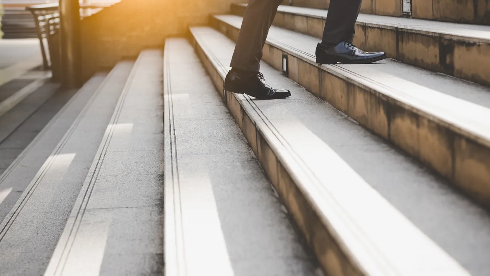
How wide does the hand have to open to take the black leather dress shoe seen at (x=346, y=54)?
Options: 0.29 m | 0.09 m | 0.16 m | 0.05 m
0.09 m
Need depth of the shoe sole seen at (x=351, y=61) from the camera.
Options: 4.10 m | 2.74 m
2.74 m
